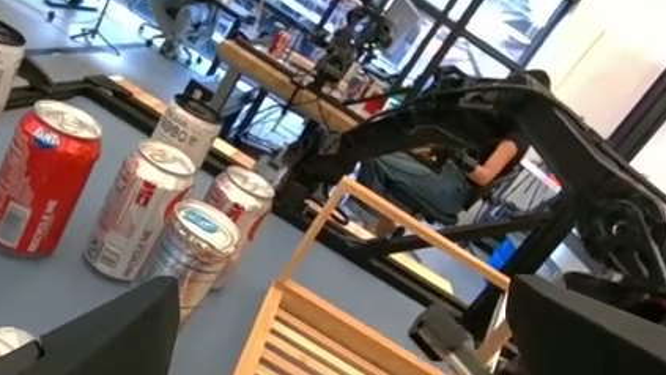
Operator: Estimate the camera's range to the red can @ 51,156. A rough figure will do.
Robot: Depth: 38 centimeters.
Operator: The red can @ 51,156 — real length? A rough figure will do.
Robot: 13 centimeters end to end.
